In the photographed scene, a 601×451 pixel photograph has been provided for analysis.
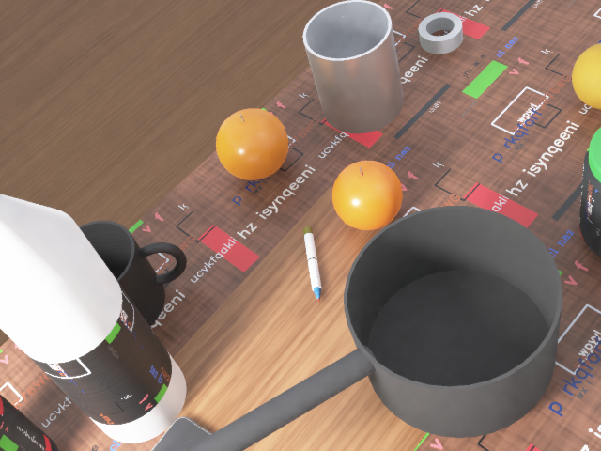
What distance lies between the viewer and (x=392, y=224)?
709 mm

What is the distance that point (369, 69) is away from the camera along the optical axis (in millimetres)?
841

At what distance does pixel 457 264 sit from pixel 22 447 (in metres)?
0.412

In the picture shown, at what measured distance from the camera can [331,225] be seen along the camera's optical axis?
84.3 cm

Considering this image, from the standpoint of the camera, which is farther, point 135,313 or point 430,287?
point 430,287

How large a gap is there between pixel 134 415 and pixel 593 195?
0.429 meters

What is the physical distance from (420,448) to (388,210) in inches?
8.81

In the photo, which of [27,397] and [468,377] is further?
[27,397]

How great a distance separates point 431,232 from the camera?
731 millimetres

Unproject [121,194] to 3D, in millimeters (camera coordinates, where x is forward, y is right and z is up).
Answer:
(2219, -476, 84)

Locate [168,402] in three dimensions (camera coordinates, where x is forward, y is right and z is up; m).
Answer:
(0.731, -0.116, -0.155)

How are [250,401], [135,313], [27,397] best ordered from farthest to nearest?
[27,397] → [250,401] → [135,313]

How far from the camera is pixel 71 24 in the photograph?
2.727m

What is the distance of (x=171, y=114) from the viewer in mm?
2364

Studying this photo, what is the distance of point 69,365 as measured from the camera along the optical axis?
62.9 cm

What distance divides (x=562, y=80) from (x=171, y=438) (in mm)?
546

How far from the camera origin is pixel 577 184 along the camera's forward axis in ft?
2.654

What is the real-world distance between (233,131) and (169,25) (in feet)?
6.113

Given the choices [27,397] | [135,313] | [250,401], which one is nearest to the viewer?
[135,313]

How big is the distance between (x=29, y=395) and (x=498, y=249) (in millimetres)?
461

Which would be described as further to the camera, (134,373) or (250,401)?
(250,401)

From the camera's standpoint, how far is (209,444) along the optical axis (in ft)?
1.957

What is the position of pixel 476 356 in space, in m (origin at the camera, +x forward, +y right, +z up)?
(0.719, 0.152, -0.113)
